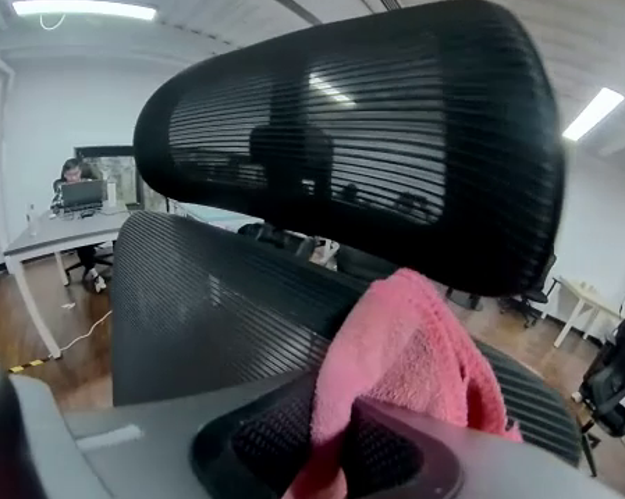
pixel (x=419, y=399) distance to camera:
68 mm.
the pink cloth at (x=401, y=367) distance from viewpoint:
78 mm.
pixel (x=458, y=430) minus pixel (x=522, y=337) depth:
-1486 mm.
